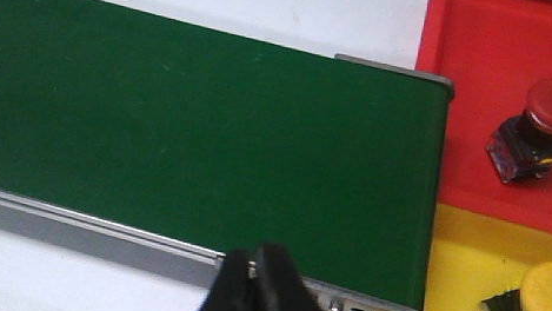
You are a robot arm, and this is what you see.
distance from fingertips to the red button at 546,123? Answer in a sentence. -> Distance from the claw tips to the red button at 546,123 is estimated at 29.4 cm.
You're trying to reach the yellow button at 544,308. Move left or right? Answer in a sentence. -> To bring the tool in line with the yellow button at 544,308, nudge it right.
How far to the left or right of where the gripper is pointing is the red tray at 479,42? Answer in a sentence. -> The side-to-side move that centers the gripper on the red tray at 479,42 is 18.0 cm to the right.
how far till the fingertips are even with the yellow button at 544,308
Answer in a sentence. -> The fingertips would come level with the yellow button at 544,308 after a forward move of 14.3 cm.
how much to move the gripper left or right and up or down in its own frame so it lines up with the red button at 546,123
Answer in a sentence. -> The alignment correction needed for the red button at 546,123 in the gripper's frame is 17.2 cm to the right and 4.5 cm down.
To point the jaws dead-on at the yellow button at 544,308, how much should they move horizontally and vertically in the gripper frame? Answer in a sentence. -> The sideways and vertical offset from the gripper's axis to the yellow button at 544,308 is 14.0 cm to the right and 11.0 cm down.
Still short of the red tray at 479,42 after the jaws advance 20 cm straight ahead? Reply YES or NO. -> YES.
